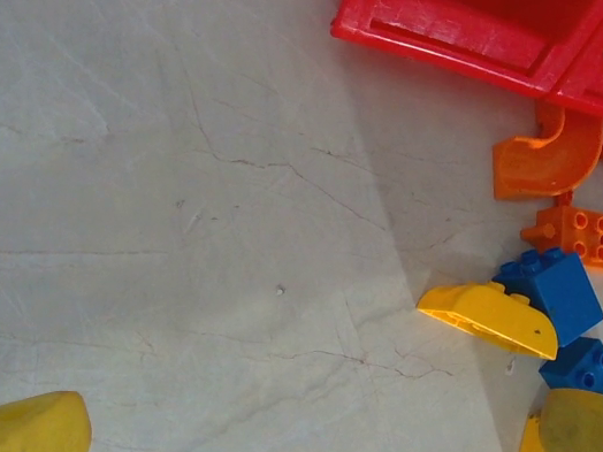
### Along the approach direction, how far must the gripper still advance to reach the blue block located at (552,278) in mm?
125 mm.

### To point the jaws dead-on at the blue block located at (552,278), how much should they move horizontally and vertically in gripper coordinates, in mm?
Right 120 mm and down 40 mm.

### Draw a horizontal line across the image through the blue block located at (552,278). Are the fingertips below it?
Yes.

